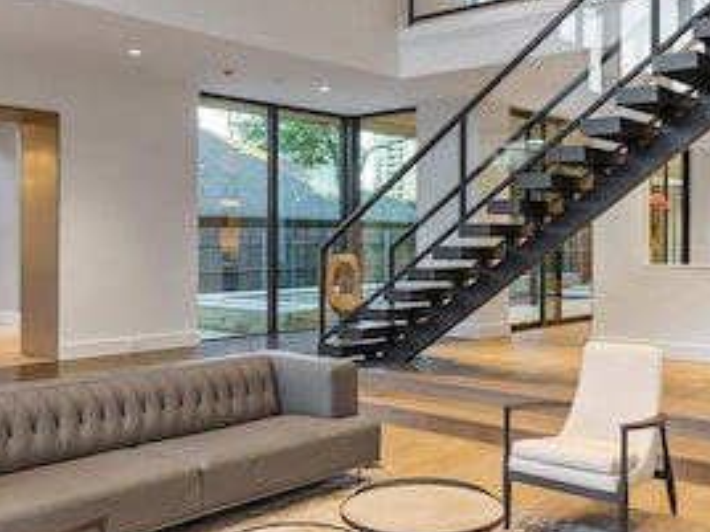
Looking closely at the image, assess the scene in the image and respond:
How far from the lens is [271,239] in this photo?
33.8ft

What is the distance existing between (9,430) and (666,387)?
4655 millimetres

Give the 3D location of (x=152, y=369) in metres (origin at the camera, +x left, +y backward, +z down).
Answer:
(1.06, -4.63, 0.54)

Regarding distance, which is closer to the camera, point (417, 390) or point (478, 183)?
point (417, 390)

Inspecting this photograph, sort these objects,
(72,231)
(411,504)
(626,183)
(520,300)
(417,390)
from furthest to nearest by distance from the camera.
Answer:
(520,300) → (72,231) → (417,390) → (626,183) → (411,504)

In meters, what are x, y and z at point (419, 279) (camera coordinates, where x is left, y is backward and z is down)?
(-0.56, -7.10, 0.10)

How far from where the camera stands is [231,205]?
9948 mm

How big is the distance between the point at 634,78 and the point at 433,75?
317 cm

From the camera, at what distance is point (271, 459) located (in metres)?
4.34

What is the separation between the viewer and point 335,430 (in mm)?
4731

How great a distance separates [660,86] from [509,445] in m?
2.51

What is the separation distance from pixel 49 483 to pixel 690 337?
6073mm

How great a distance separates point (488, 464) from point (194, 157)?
5.31m

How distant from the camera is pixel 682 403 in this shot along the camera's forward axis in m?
5.84

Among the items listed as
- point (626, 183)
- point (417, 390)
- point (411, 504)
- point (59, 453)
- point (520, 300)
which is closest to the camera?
point (411, 504)

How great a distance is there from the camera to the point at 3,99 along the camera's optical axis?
785 centimetres

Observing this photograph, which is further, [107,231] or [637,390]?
[107,231]

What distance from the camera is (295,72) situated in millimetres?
8347

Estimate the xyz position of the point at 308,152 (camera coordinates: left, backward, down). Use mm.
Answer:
(553, -10683, -1441)

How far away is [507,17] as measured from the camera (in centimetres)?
753

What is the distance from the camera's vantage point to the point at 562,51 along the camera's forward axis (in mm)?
6886

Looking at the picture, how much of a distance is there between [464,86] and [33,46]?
4.16m

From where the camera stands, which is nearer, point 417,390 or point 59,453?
point 59,453
